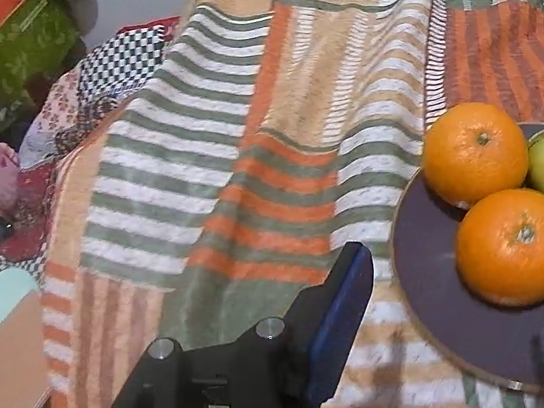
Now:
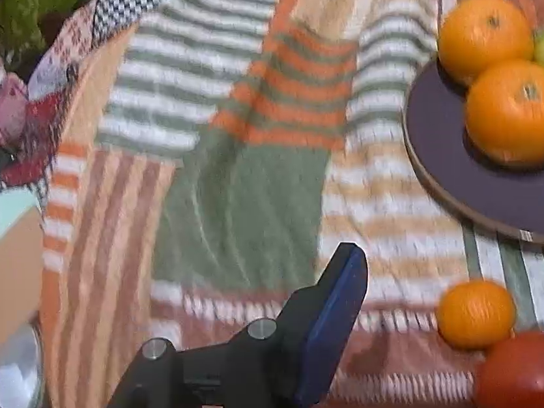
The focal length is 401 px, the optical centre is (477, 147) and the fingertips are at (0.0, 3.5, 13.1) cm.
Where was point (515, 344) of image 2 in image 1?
out of view
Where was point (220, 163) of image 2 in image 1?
[206, 304]
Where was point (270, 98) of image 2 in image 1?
[249, 225]
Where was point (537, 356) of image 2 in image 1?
out of view
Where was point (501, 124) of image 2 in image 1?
[495, 269]
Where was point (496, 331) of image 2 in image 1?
out of view
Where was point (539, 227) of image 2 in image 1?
[539, 374]
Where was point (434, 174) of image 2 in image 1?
[427, 323]
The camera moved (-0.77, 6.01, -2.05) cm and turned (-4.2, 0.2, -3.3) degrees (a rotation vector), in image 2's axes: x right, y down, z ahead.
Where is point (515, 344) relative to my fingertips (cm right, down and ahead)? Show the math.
In image 1: out of view, so can't triangulate
Depth ≈ 14.8 cm
Right of the camera ≈ 1.5 cm
Down from the camera ≈ 8.0 cm
Offset = (right, down, depth) - fingertips = (1.5, 8.0, 14.8) - (0.0, 3.5, 13.1) = (1.5, 4.5, 1.7) cm
Between the fingers? no
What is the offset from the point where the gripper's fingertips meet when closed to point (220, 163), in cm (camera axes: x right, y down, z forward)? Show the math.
In image 1: (206, 304)
Lens distortion: too large to triangulate
Depth ≈ 20.8 cm
Right of the camera ≈ -15.7 cm
Down from the camera ≈ 1.0 cm
Offset = (right, down, depth) - fingertips = (-15.7, 1.0, 20.8) - (0.0, 3.5, 13.1) = (-15.7, -2.5, 7.7) cm
Between the fingers? no
